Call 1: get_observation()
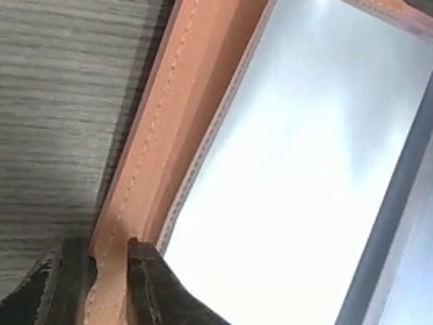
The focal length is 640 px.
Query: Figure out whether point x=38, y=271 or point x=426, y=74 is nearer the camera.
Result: point x=38, y=271
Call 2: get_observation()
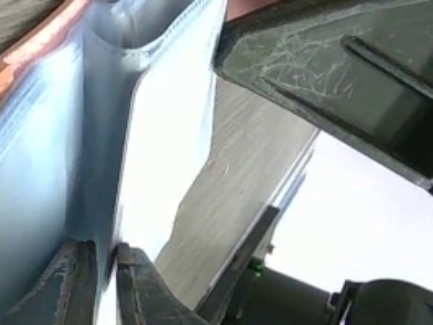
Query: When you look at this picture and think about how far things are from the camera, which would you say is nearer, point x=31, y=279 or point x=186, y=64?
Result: point x=31, y=279
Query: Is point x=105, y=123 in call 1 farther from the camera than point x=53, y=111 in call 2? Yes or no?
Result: yes
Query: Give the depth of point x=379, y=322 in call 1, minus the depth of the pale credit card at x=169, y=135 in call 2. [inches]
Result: 1.2 in
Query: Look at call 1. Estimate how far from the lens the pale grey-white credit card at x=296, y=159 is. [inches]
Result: 6.5 in
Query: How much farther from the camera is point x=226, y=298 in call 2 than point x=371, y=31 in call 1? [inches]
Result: 9.8 in
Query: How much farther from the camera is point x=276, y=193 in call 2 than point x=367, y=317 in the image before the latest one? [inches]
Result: 14.5 in
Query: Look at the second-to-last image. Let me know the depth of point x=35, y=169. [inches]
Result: 5.5 in
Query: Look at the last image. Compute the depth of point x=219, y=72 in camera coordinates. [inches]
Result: 6.8 in
